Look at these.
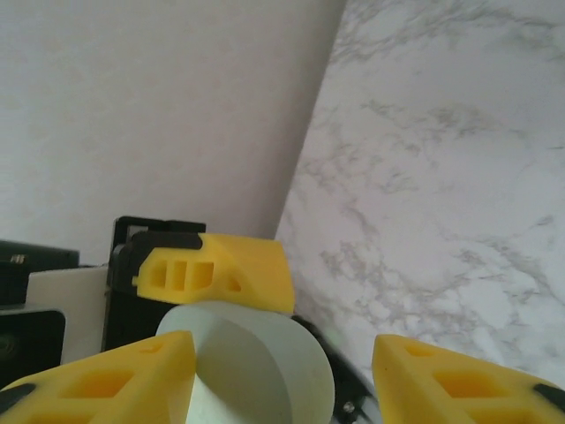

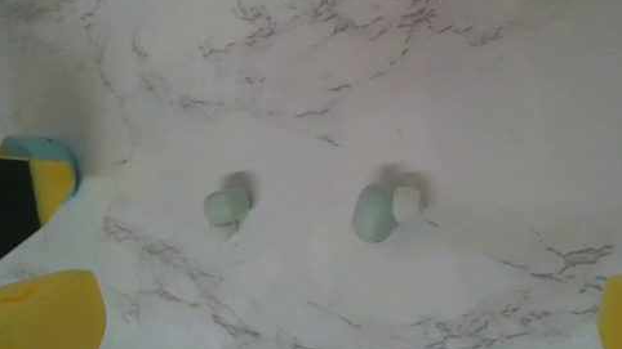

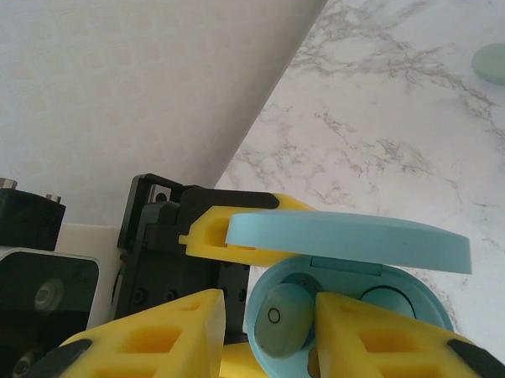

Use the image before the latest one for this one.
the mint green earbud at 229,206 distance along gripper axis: 4.4 inches
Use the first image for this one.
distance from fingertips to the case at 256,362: 0.5 inches
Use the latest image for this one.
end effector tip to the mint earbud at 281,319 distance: 0.2 inches
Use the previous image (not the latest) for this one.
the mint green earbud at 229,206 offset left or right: left 2.1 inches
